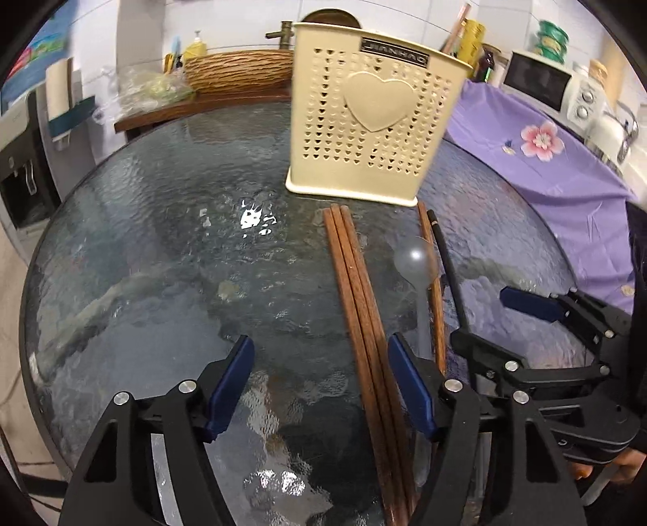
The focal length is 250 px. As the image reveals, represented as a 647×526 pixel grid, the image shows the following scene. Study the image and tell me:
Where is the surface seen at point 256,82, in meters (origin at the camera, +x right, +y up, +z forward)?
(-0.194, 0.556, 0.551)

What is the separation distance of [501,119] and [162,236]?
1.005 meters

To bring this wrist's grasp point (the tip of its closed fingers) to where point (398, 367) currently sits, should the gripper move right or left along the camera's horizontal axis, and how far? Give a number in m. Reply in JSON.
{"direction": "right", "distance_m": 0.034}

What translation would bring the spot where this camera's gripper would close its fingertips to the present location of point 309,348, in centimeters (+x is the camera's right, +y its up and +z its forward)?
(-0.7, -0.8, 0.3)

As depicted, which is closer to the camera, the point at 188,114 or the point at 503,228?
the point at 503,228

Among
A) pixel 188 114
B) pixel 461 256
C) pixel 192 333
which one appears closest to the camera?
pixel 192 333

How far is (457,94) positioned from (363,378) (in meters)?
0.220

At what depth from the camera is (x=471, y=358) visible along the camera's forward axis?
116mm

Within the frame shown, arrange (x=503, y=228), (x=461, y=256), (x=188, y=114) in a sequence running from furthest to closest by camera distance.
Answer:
(x=188, y=114) → (x=503, y=228) → (x=461, y=256)

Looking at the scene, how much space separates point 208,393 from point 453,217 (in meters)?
0.271

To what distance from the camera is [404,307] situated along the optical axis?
15.8cm

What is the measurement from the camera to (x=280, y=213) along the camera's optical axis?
8.09 inches

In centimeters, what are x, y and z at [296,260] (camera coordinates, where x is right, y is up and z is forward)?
(-1.9, 0.8, 17.4)

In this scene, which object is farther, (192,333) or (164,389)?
(192,333)

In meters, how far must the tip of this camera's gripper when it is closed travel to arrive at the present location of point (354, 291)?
0.038

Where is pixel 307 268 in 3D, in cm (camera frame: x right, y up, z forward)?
(-1.1, 0.2, 17.0)

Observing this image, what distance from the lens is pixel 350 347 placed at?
13.7cm

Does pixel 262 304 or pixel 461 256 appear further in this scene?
pixel 461 256

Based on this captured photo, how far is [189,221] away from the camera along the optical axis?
18.9 cm

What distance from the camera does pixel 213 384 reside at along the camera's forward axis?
0.077 m

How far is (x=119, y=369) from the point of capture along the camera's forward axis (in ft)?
0.336

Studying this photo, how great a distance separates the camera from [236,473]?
84mm

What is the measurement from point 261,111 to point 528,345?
1.907 ft

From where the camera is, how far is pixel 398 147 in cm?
18.8

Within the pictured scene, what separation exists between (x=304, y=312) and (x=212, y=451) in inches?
3.81

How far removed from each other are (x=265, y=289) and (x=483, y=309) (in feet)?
0.540

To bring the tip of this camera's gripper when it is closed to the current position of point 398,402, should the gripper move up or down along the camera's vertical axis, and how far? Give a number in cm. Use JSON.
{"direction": "down", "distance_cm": 3.4}
